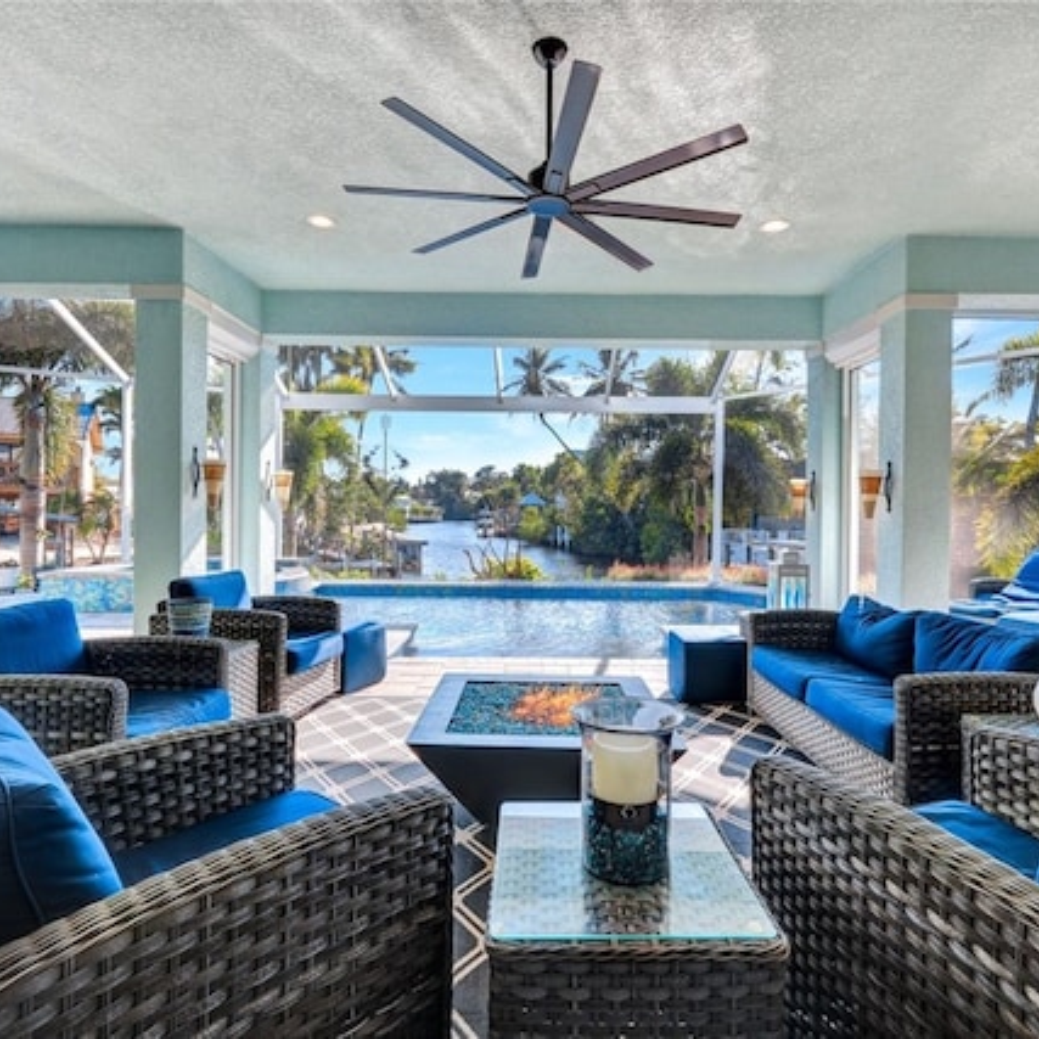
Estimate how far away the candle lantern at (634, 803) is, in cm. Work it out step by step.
Opposite edges: (627, 696), (627, 886)
Physical size ≈ 34.0 cm
Apparent size = 886 - 696 = 190 px
Focal length ≈ 690 px
Distance = focal length · physical size / apparent size = 690 · 34.0 / 190 = 123.5 cm
